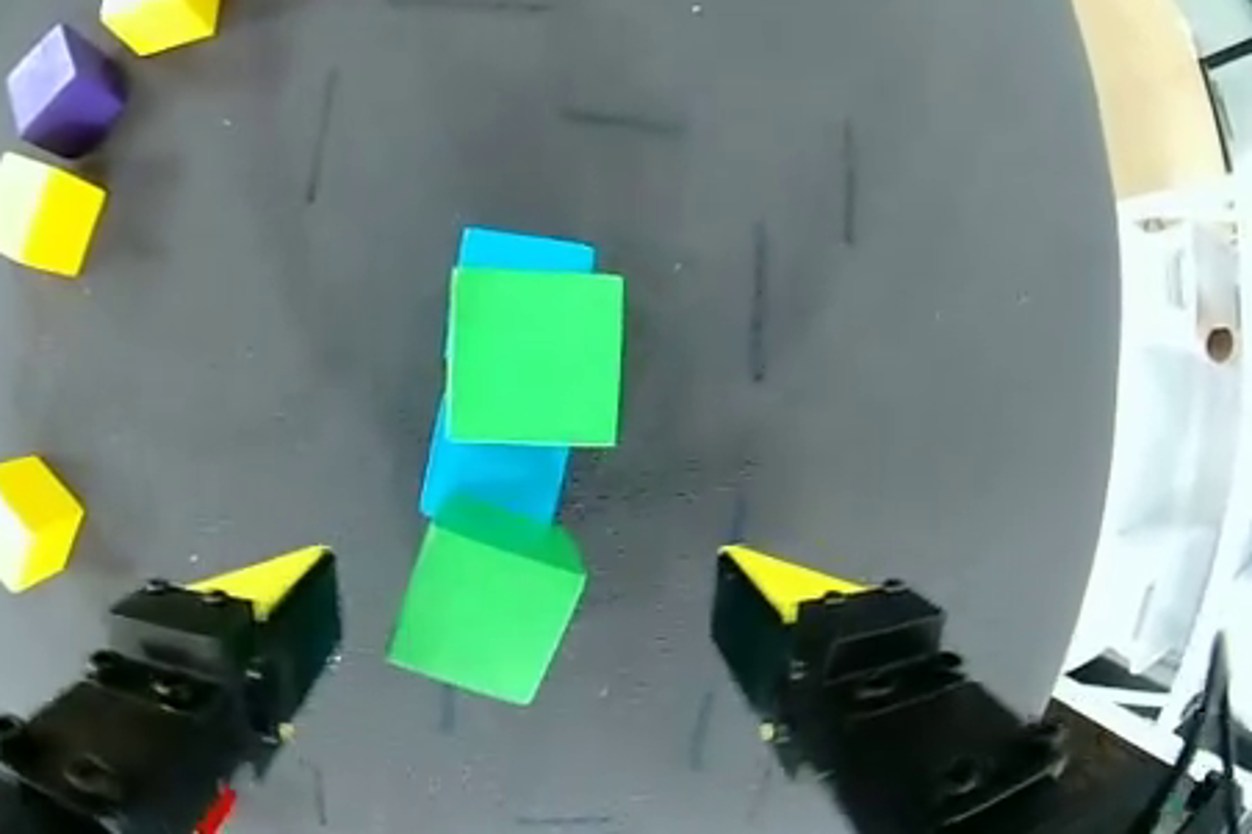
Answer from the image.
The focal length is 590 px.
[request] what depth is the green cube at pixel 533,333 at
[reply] 4 inches.
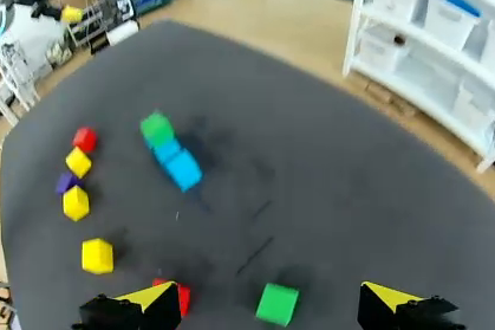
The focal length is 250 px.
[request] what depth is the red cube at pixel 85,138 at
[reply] 13 inches.
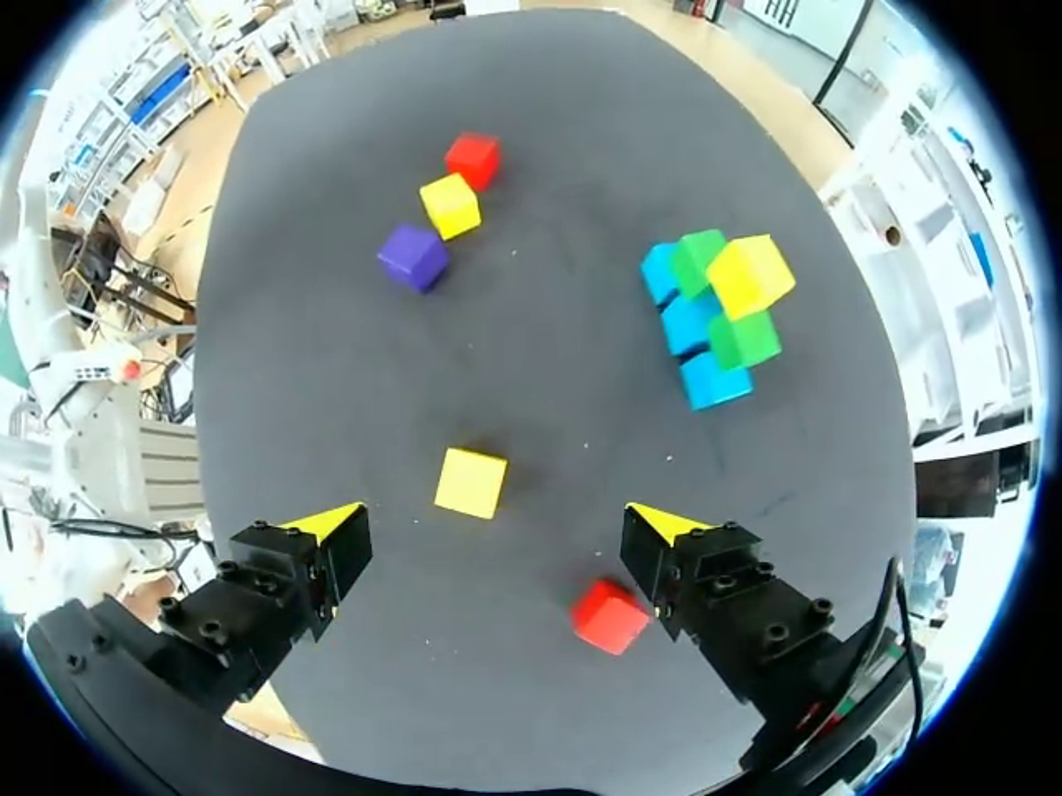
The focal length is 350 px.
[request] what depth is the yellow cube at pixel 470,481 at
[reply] 7 inches.
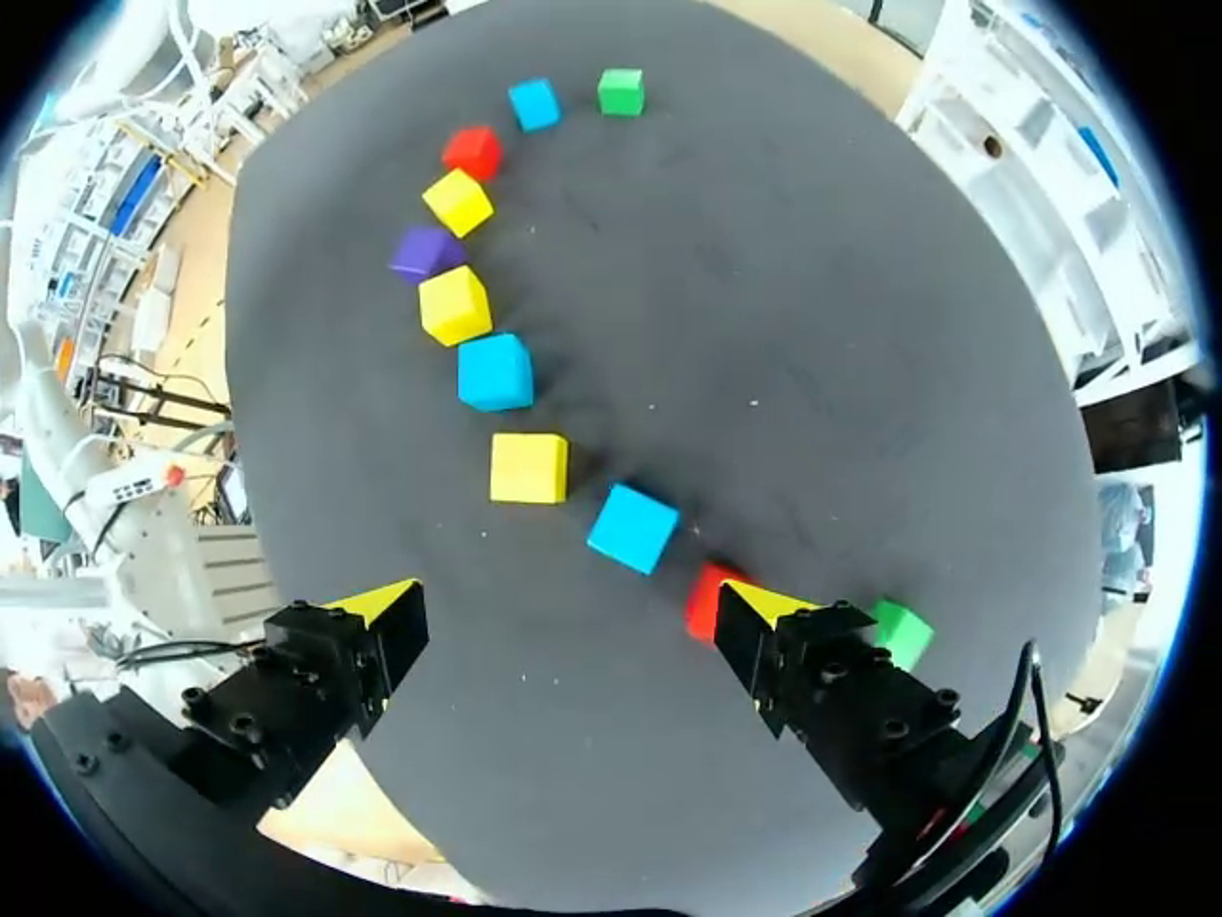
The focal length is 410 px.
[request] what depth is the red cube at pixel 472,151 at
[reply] 8 inches.
